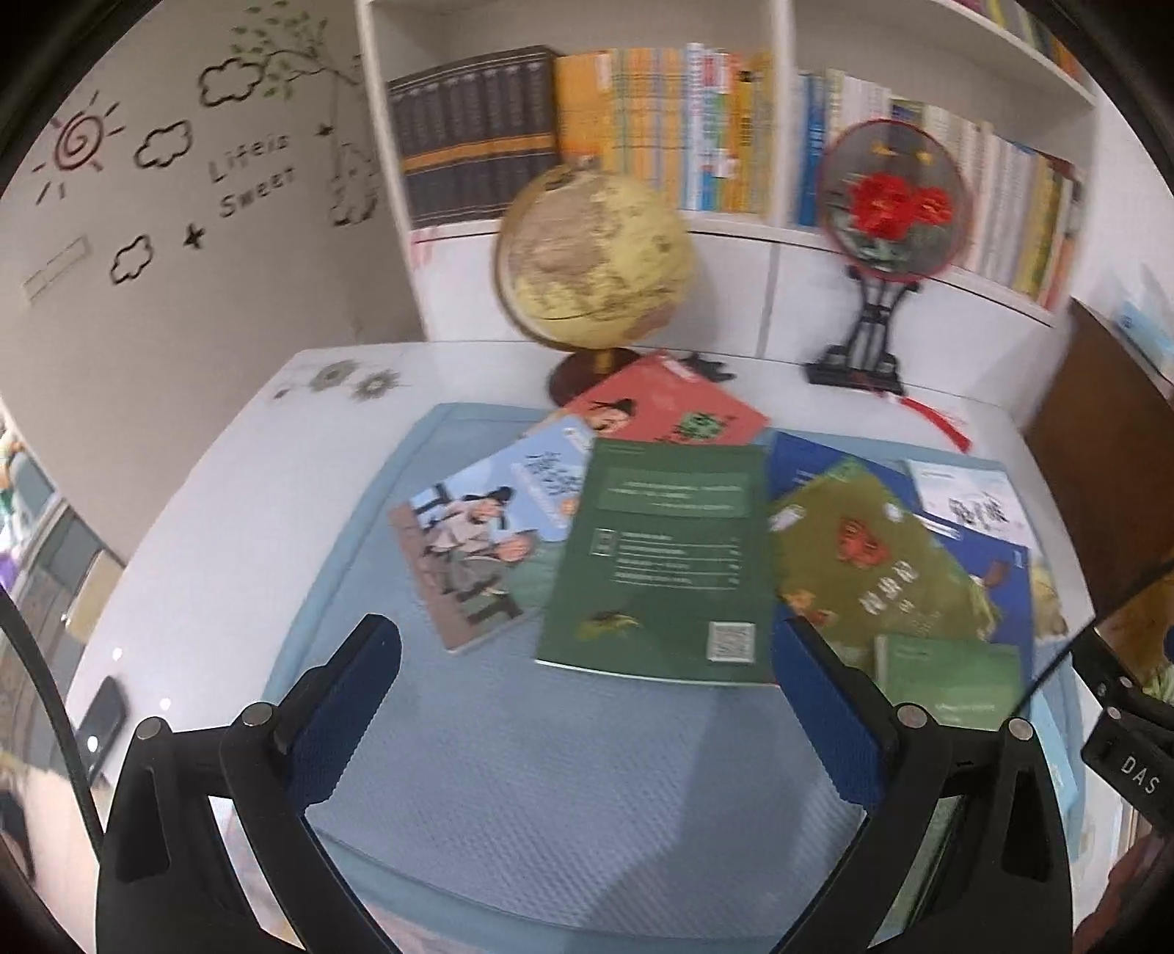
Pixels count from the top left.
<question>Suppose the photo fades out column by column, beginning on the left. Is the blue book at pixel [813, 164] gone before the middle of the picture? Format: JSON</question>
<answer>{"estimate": "no"}</answer>
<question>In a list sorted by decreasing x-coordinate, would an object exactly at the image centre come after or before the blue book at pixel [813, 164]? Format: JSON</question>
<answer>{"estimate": "after"}</answer>
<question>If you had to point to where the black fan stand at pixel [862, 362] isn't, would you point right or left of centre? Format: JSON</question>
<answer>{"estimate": "left"}</answer>
